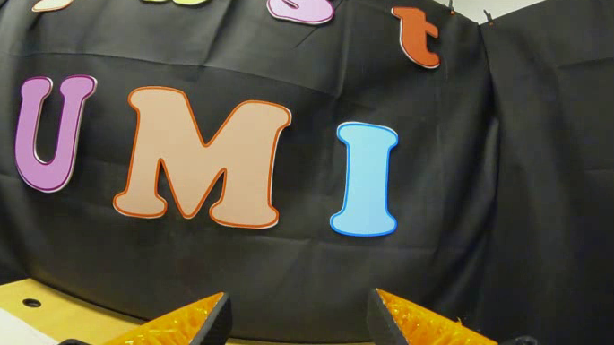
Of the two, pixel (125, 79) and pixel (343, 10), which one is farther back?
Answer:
Pixel (343, 10)
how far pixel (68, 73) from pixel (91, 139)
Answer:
0.228 m
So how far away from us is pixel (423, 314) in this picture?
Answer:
0.118 m
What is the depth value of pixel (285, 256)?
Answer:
0.581 m
